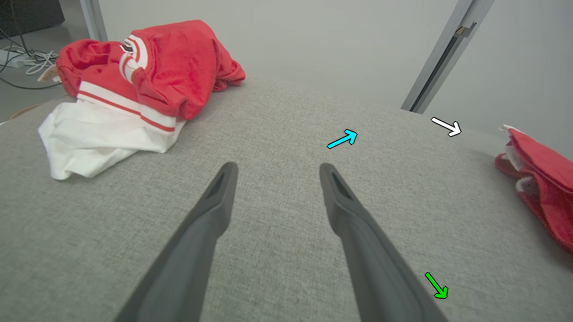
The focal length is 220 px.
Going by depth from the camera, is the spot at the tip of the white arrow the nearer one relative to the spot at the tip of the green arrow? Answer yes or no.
no
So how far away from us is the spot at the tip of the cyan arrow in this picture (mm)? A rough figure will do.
about 256 mm
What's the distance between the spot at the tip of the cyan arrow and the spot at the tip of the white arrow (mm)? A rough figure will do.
about 185 mm
